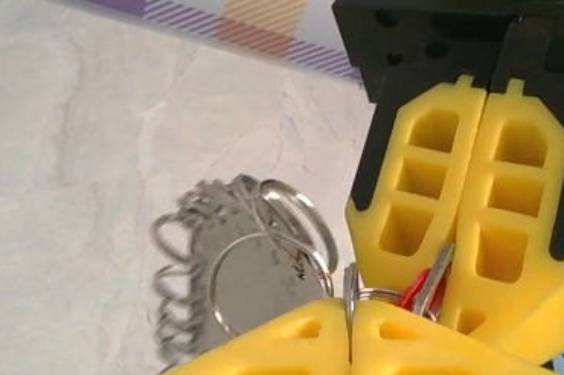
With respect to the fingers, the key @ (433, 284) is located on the right.
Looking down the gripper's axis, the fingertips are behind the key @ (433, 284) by 2.2 cm.
